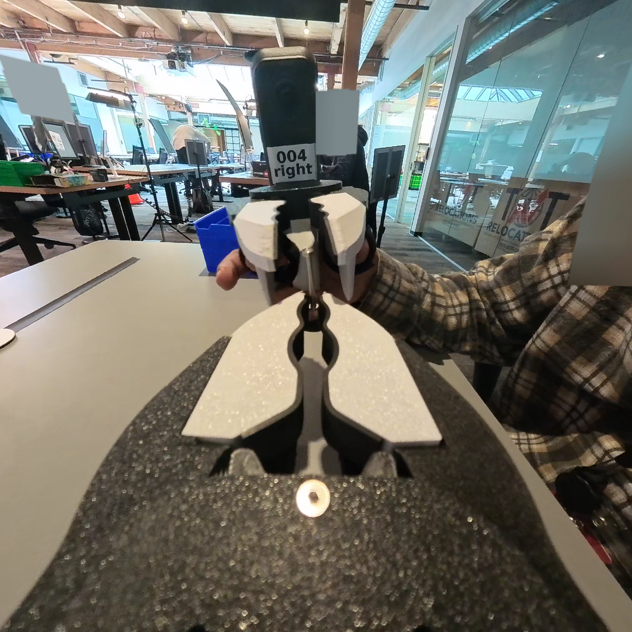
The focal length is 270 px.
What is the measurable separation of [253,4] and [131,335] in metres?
4.504

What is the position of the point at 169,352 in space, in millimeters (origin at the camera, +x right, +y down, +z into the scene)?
(-184, 46, 333)

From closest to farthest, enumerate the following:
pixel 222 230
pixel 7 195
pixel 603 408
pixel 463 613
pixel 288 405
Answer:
pixel 463 613 → pixel 288 405 → pixel 603 408 → pixel 222 230 → pixel 7 195

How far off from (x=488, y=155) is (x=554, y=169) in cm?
89.0

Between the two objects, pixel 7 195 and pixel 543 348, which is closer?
pixel 543 348

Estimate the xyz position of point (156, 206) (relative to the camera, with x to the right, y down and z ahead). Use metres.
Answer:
(-1.761, -1.214, 2.933)

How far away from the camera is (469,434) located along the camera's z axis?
2.57 inches

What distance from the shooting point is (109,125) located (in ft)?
15.937

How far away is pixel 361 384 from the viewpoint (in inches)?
3.06

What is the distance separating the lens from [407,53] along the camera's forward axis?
4.696 m

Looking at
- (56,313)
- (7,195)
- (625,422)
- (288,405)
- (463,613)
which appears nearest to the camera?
(463,613)

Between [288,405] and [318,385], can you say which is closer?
[288,405]

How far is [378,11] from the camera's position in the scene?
3.389 m

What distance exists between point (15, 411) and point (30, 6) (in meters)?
8.460

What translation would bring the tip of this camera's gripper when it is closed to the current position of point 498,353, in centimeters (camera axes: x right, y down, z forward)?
(26.3, 6.3, 23.7)

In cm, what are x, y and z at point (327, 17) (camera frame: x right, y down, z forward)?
(13.7, -349.8, 311.2)

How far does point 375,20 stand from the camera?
11.827ft

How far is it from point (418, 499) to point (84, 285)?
61.9 cm

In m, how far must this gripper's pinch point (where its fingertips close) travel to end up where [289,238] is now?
0.056

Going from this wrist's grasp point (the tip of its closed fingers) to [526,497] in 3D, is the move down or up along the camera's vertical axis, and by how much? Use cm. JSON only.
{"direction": "down", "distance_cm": 4.7}

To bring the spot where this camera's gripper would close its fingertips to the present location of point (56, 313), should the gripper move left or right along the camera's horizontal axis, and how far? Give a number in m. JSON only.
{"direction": "left", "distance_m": 0.387}

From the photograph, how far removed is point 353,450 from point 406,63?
6640mm

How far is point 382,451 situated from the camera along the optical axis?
6.3 cm

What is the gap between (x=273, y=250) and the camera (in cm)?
11.3

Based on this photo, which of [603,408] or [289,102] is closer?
[289,102]

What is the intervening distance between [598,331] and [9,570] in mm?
487

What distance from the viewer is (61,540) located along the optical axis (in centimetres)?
16.9
